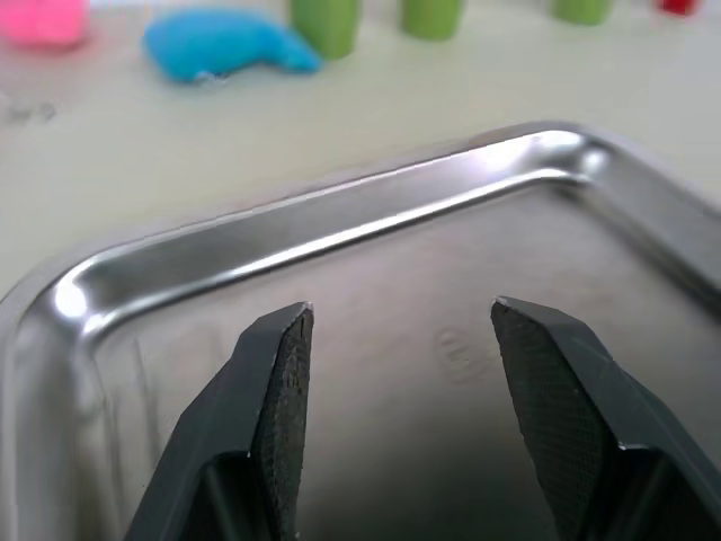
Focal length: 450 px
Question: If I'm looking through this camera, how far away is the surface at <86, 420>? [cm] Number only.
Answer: 14

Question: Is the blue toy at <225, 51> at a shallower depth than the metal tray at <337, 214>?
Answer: no

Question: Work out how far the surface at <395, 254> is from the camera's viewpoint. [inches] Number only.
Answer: 8

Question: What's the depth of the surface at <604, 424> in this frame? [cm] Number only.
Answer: 6

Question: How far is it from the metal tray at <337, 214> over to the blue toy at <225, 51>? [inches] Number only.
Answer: 7

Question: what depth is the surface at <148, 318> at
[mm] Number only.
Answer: 172

